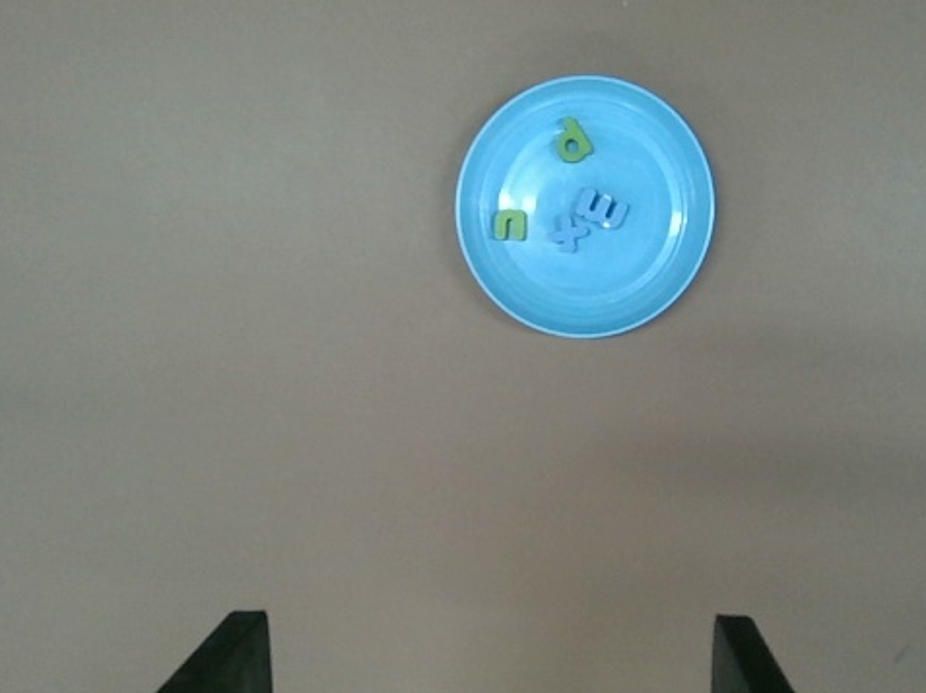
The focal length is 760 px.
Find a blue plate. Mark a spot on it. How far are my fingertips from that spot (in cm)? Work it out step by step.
Where the fingertips would meet: pixel (490, 657), depth ≈ 16.4 cm
Blue plate: pixel (585, 181), depth ≈ 60.0 cm
Forward = object depth - fingertip depth = 60.0 - 16.4 = 43.6 cm
Right of the fingertips ≈ 4.8 cm
Down from the fingertips ≈ -21.5 cm
Straight-line distance = √(forward² + right² + down²) = √(43.6² + 4.8² + (-21.5)²) = 48.8 cm
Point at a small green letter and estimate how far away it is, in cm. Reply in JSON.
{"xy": [573, 142], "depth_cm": 59.4}
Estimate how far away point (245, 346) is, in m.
0.633
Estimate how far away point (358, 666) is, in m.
0.681
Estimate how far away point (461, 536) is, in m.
0.658
